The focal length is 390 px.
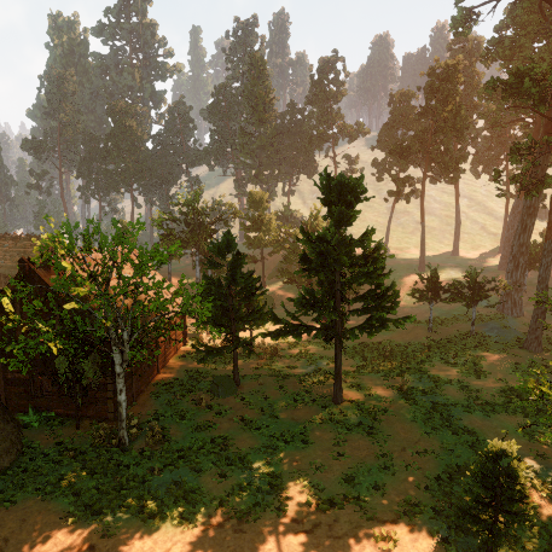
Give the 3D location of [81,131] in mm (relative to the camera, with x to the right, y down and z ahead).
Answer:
(-38178, -28297, 73571)

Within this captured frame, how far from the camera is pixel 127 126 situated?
70195mm

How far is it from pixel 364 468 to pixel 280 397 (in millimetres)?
6217

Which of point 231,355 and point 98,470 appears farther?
point 231,355

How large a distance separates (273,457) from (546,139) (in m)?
28.8

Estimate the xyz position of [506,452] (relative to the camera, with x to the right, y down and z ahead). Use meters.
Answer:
(6.36, 4.91, 11.14)

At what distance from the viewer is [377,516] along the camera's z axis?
13.1 metres

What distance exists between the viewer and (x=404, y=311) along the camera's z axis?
41309mm

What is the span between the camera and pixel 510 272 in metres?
35.4

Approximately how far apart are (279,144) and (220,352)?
5596cm

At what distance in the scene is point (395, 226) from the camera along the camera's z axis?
250 feet

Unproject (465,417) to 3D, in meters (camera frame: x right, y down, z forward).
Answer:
(8.93, 6.74, 18.95)

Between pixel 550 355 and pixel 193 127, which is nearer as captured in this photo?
pixel 550 355

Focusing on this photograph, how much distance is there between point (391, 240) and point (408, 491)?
60.0m

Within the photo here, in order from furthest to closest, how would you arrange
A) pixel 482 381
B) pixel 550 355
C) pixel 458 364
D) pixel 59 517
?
pixel 550 355 > pixel 458 364 > pixel 482 381 > pixel 59 517

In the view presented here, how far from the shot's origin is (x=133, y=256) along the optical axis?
28103mm

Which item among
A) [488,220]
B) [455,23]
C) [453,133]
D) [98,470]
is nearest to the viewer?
[98,470]

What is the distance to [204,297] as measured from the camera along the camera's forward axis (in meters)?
21.4

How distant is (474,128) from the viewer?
58.3 metres

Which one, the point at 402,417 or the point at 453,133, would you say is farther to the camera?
the point at 453,133

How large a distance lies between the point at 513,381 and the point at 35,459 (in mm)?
25252

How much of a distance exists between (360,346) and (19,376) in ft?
76.0

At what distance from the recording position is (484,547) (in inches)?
473
